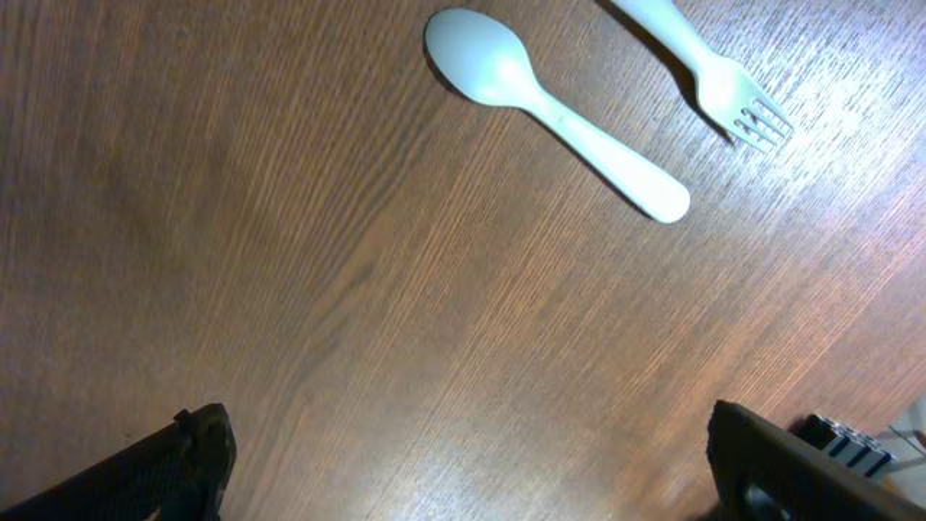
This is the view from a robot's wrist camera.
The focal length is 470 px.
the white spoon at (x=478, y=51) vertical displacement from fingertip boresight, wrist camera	up: 7 centimetres
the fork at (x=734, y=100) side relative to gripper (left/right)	right
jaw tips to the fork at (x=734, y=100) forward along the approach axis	17 centimetres
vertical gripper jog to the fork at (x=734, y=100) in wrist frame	up: 5 centimetres
